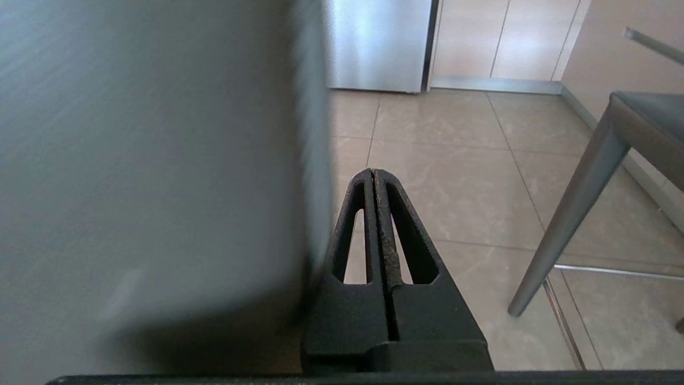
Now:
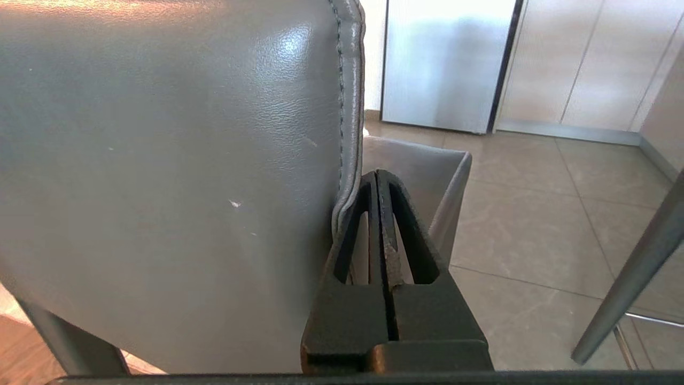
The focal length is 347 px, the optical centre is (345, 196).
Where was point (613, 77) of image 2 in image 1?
[536, 26]
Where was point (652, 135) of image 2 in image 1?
[572, 83]
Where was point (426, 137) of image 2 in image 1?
[362, 100]
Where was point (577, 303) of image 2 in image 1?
[512, 257]
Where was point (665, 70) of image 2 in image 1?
[581, 17]
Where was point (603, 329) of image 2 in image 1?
[535, 282]
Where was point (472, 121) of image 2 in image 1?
[405, 80]
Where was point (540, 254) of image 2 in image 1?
[476, 212]
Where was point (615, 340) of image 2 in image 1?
[546, 288]
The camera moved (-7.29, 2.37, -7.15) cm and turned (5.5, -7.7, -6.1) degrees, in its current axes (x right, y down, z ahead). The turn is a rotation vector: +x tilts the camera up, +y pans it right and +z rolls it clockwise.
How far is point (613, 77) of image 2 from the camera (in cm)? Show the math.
Match in image 1: (536, 26)
Lens distortion: small
With the camera's turn undone = (536, 26) rotated by (-5.5, 7.7, 6.1) degrees = (609, 77)
Disparity in x = 609 − 613 = -4 px, too small to triangulate
Depth by eye ≈ 168.8 cm
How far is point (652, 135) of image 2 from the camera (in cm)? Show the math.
Match in image 1: (572, 83)
Lens distortion: small
With the camera's turn undone = (572, 83) rotated by (-5.5, 7.7, 6.1) degrees = (649, 138)
Disparity in x = 649 − 652 = -3 px, too small to triangulate
Depth by eye ≈ 175.0 cm
